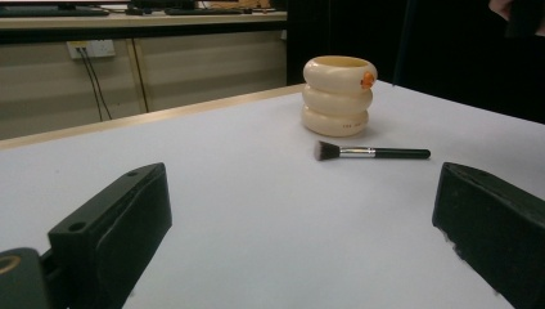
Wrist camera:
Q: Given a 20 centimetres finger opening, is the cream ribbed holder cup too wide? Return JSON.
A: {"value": false}
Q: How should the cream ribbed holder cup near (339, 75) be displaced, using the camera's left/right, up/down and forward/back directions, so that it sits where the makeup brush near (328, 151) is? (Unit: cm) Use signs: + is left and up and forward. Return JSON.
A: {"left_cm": 1.7, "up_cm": -9.8, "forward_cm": -1.0}
